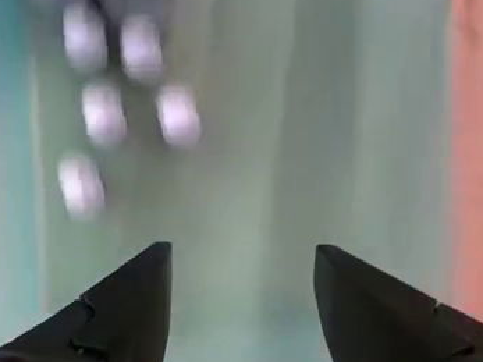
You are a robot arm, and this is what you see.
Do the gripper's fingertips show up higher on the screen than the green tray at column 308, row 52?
no
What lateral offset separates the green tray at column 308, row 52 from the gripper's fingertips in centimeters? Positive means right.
+4.1
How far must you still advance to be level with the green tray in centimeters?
15.2
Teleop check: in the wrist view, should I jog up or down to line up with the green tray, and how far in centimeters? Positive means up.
+4.2
